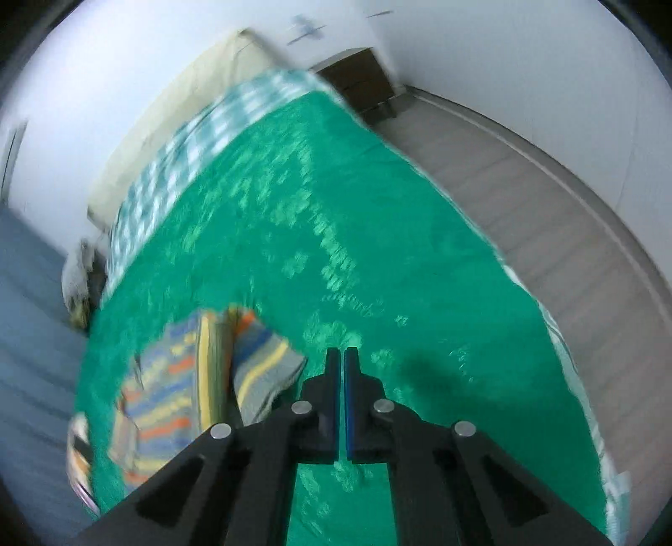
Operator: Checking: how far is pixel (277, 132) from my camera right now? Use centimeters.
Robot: about 52cm
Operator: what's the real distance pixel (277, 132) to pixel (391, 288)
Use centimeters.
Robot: about 53cm
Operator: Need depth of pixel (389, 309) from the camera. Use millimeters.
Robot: about 180mm
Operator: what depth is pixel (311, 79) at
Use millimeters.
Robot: about 817mm
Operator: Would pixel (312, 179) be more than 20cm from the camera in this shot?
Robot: yes
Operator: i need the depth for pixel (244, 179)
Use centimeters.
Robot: about 46cm
